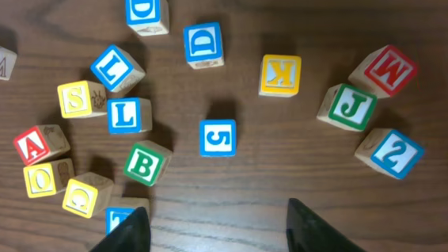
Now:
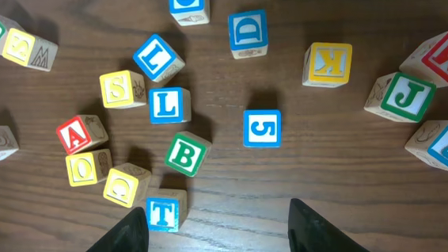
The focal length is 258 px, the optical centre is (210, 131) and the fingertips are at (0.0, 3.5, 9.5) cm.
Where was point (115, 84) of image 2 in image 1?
[73, 94]
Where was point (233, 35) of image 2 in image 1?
[188, 46]
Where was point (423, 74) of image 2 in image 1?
[367, 86]
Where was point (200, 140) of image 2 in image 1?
[160, 149]
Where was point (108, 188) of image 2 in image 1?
[67, 198]
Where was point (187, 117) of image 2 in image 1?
[146, 127]
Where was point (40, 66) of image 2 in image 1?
out of view
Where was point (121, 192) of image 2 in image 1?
[81, 202]
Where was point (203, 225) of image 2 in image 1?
[166, 233]
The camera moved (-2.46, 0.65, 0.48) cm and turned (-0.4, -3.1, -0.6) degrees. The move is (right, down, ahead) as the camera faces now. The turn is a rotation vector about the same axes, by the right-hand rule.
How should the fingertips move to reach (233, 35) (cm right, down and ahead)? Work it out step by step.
In image 1: (188, 46)
Lens distortion: small
Without the rotation = (188, 46) rotated by (0.4, 3.1, 0.6) degrees = (203, 44)
Disparity in x = 203 - 233 = -30 px
Pixels from centre = 203 - 210 = -7 px
Depth = (focal length * move right - pixels from centre * move ahead) / disparity = (258 * (-2.46) - (-7) * 0.48) / (-30) = (-634.68 - (-3.36)) / (-30) = -631.32 / (-30) = 21.0 cm
Right of the camera = (x - centre x) * depth / focal length = (233 - 210) * 21.0 / 258 = 1.9 cm
Down from the camera = (y - centre y) * depth / focal length = (35 - 131) * 21.0 / 258 = -7.8 cm
From the fingertips = (right, down, depth) - fingertips = (1.9, -7.8, 21.0) - (0.0, 3.5, 9.5) = (1.9, -11.3, 11.5) cm
If I closed now, would that point be between the fingertips? no
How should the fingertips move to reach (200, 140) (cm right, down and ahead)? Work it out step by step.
In image 1: (160, 149)
Lens distortion: small
Without the rotation = (160, 149) rotated by (0.4, 3.1, 0.6) degrees = (174, 147)
Disparity in x = 174 - 200 = -26 px
Pixels from centre = 174 - 210 = -36 px
Depth = (focal length * move right - pixels from centre * move ahead) / disparity = (258 * (-2.46) - (-36) * 0.48) / (-26) = (-634.68 - (-17.28)) / (-26) = -617.4 / (-26) = 23.7 cm
Right of the camera = (x - centre x) * depth / focal length = (200 - 210) * 23.7 / 258 = -0.9 cm
Down from the camera = (y - centre y) * depth / focal length = (140 - 131) * 23.7 / 258 = 0.8 cm
From the fingertips = (right, down, depth) - fingertips = (-0.9, 0.8, 23.7) - (0.0, 3.5, 9.5) = (-0.9, -2.7, 14.2) cm
If I closed now, would that point be between the fingertips? no
